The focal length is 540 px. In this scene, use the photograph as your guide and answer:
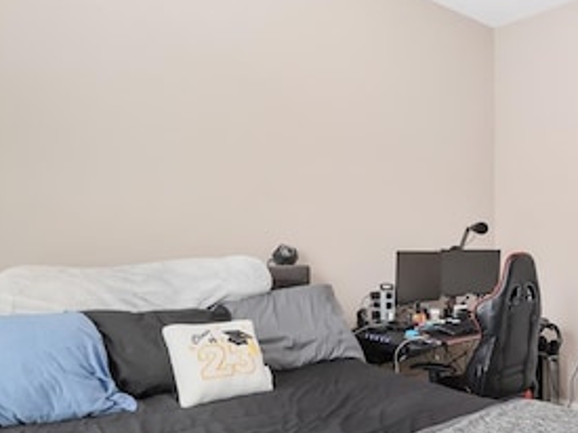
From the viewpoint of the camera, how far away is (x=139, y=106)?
111 inches

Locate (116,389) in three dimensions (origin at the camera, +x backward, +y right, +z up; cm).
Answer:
(-200, -53, -58)

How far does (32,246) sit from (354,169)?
1713 mm

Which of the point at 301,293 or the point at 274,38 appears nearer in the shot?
the point at 301,293

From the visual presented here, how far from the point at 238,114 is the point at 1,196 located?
111 centimetres

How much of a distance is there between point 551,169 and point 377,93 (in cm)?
139

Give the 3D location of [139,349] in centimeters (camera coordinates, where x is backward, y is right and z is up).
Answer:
(-210, -48, -47)

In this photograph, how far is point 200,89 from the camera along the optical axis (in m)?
2.97

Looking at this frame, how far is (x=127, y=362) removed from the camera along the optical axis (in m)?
2.06

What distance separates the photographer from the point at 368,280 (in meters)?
3.44

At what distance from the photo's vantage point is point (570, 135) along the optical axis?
11.5ft

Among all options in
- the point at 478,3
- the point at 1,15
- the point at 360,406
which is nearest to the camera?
the point at 360,406

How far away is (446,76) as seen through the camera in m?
3.90

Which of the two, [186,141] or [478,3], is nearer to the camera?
[186,141]

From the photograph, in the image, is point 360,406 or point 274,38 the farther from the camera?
point 274,38

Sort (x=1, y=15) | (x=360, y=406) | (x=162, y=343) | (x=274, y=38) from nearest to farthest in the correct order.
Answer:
(x=360, y=406) → (x=162, y=343) → (x=1, y=15) → (x=274, y=38)

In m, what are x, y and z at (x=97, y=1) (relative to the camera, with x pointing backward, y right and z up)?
(-2.77, -0.78, 0.95)

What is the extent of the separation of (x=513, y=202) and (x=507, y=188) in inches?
5.3

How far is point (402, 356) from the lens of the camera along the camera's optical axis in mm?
2817

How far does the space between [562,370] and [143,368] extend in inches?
112

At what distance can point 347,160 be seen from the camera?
11.2ft

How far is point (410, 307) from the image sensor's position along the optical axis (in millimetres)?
3468

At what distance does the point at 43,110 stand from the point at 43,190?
0.33 metres
